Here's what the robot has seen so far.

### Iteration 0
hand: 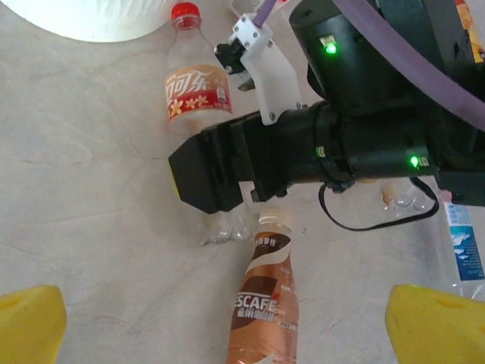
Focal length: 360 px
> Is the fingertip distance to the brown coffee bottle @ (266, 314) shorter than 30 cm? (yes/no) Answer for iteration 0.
Yes

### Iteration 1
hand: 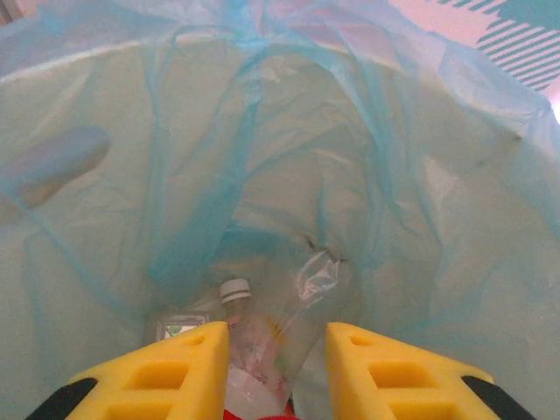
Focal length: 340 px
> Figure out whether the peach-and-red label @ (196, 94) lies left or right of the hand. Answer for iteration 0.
Left
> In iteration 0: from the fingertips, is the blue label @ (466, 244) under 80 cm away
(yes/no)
Yes
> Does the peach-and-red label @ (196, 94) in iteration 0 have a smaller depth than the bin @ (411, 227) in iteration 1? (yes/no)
No
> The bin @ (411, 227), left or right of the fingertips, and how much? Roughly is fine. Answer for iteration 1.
Right 7 cm
